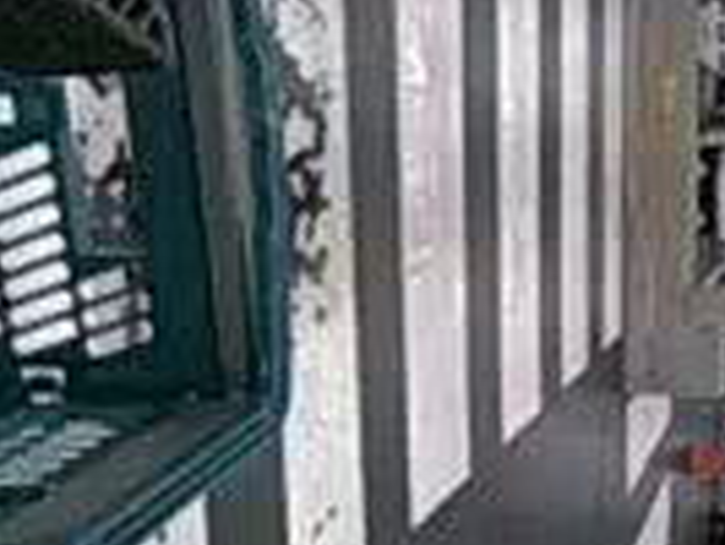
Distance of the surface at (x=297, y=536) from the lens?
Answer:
Roughly 254.3 centimetres
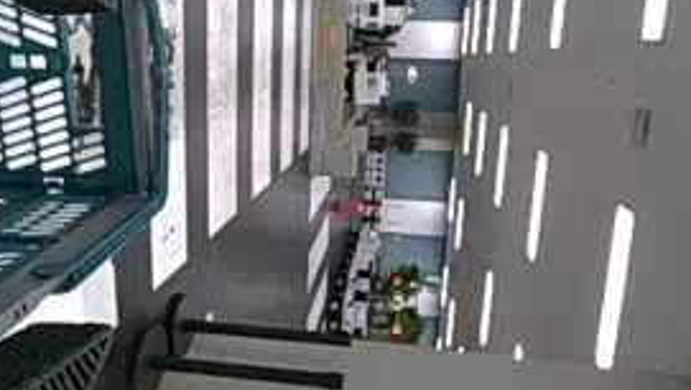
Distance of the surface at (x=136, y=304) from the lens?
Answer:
Roughly 233.1 centimetres
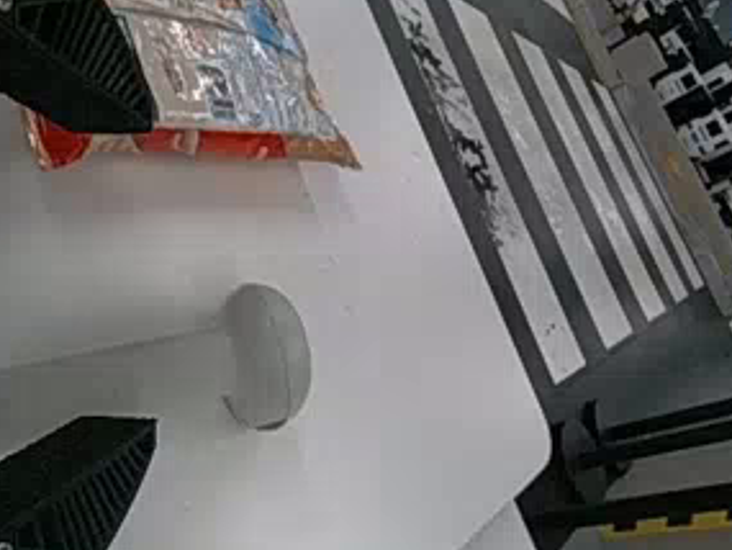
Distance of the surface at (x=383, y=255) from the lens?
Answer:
Roughly 44.9 centimetres
